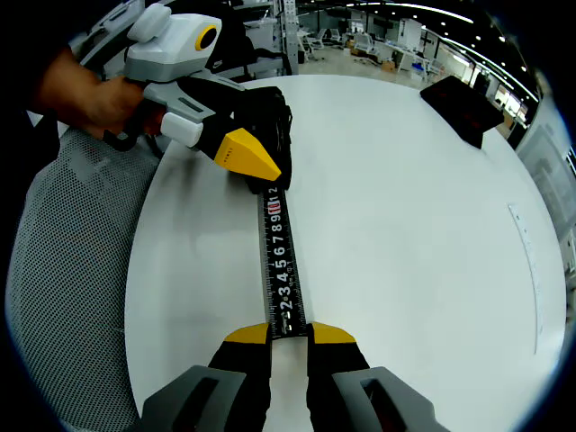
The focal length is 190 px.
1. I'm about to grab the tape measure seen at 286,319. How wide is it?
around 2.4 centimetres
2. Depth reading at the tape measure seen at 286,319?
around 10.5 centimetres
